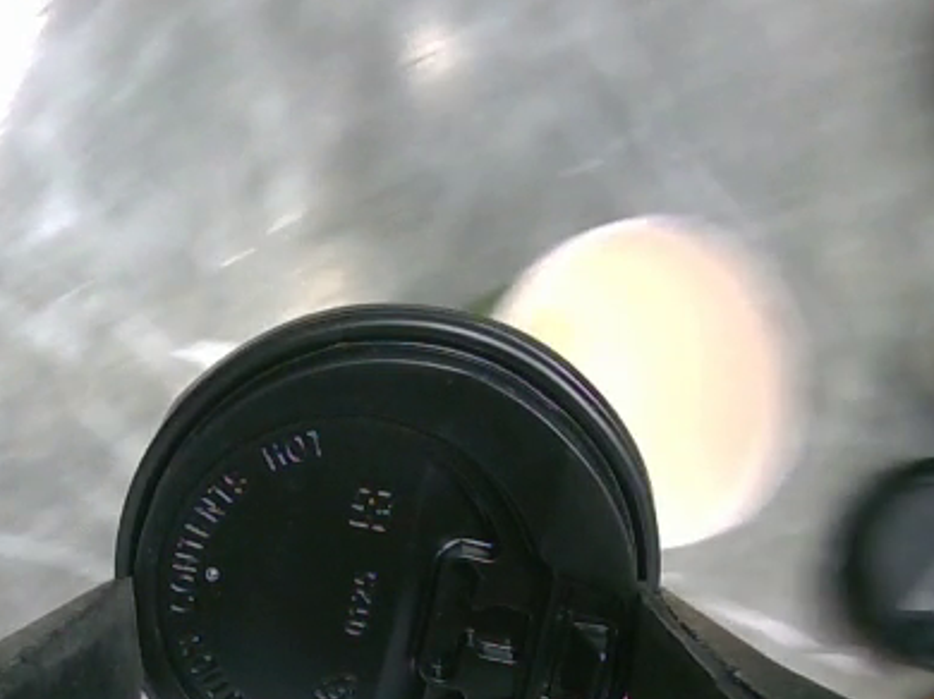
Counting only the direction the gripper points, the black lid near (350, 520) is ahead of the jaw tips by 0.7 cm.
